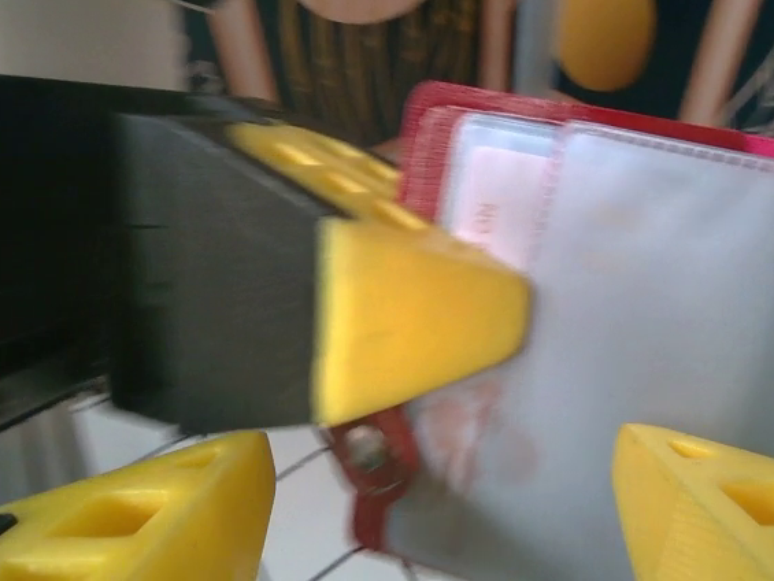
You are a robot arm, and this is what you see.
Operator: Which gripper-frame move puts the fingers right at the pale credit card at column 491, row 204? In centimetres, please.
Robot: 0.9 centimeters right, 3.8 centimeters up and 2.2 centimeters forward from the fingertips.
